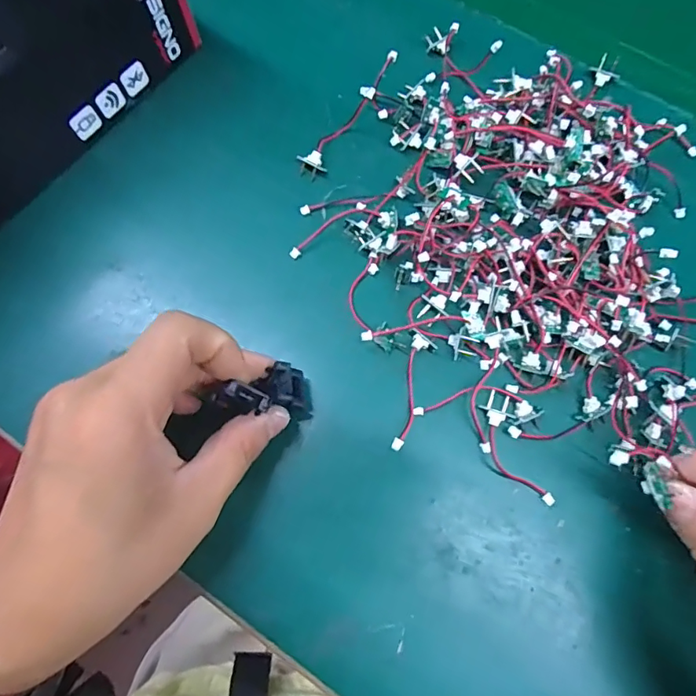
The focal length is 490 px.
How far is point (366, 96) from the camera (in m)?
0.27
